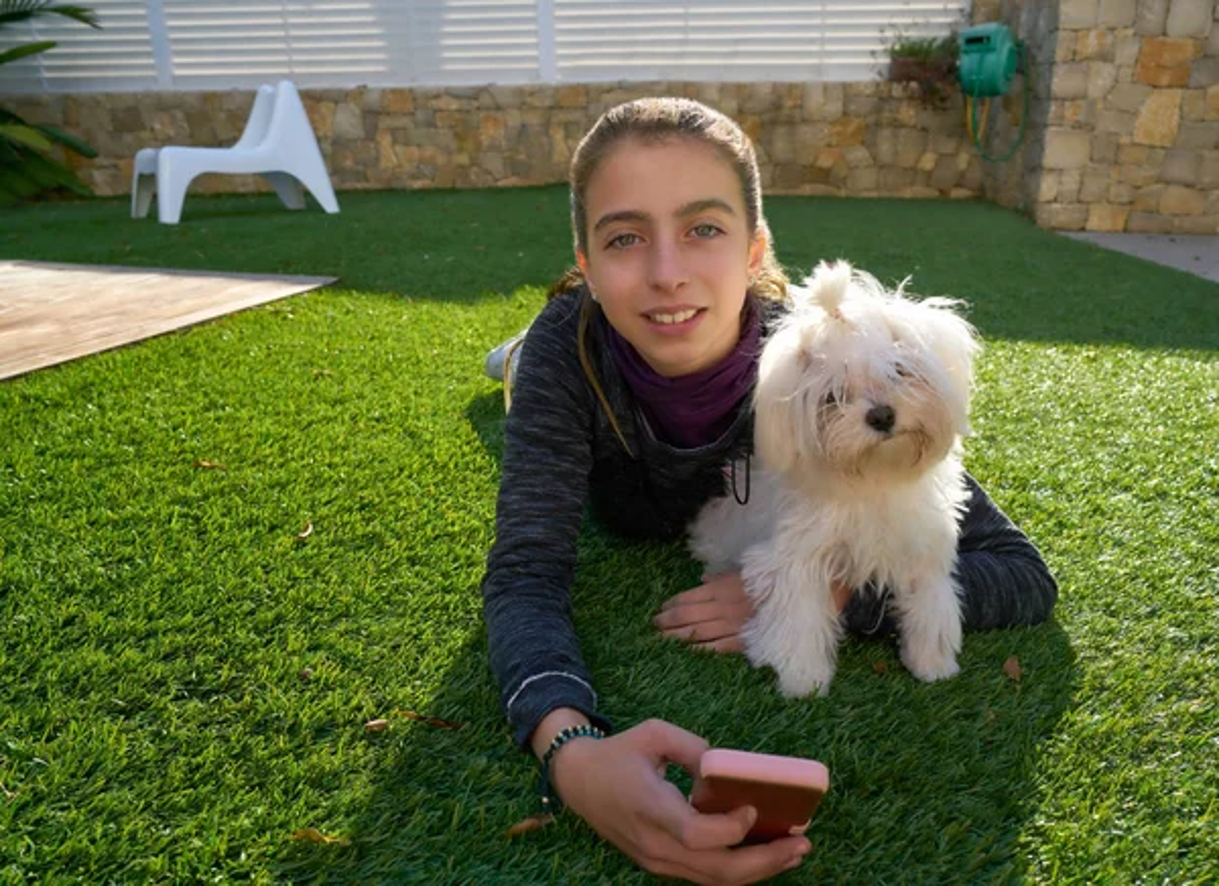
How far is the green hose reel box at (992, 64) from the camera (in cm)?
318.5
